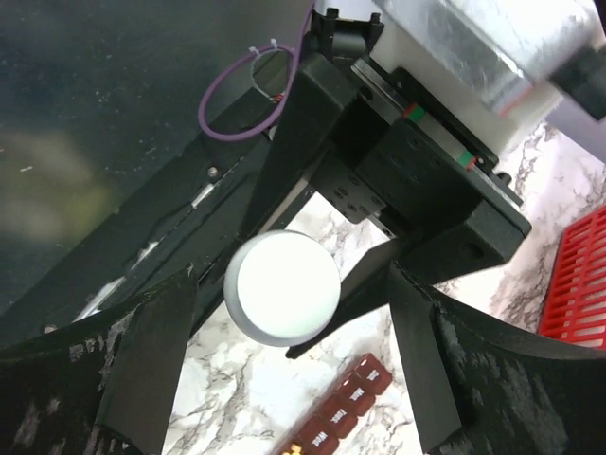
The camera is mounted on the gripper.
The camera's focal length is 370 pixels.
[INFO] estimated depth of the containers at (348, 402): 0.38 m
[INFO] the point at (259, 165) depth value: 0.47 m
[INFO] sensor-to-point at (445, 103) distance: 0.13 m
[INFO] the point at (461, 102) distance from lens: 0.12 m
